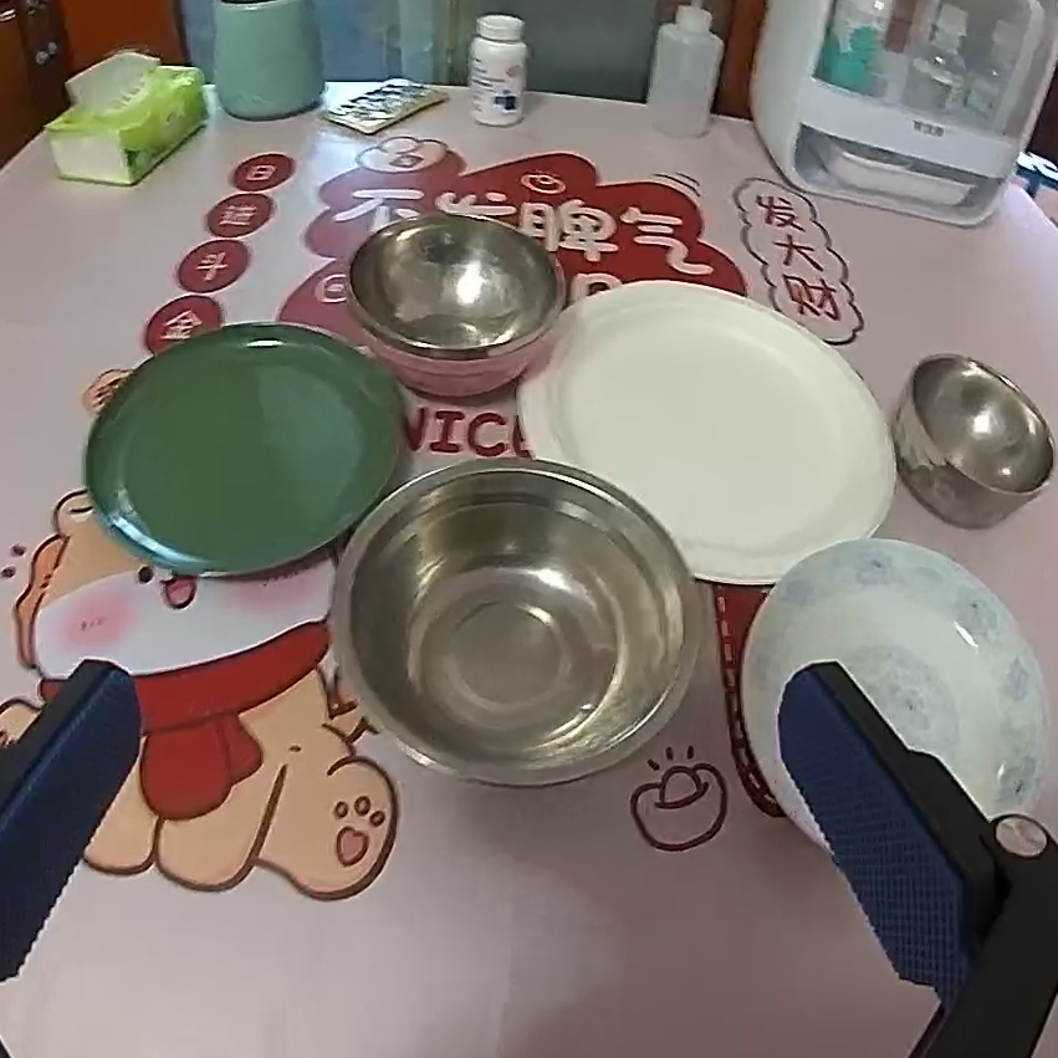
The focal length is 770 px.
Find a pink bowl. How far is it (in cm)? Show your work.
Location: (456, 307)
Opposite edges: (347, 289), (557, 323)
Apparent size = √((557 - 347)² + (323 - 289)²) = 213 px
Real size ≈ 11.7 cm
Depth = focal length · real size / apparent size = 770 · 11.7 / 213 = 42.3 cm
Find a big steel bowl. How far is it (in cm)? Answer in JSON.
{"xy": [517, 616], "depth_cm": 35.7}
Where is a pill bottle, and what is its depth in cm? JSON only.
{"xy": [497, 71], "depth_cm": 62.6}
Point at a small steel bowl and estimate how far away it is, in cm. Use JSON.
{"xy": [970, 435], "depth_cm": 39.7}
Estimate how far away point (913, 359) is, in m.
0.484
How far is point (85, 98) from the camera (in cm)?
56.0
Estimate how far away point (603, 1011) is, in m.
0.240
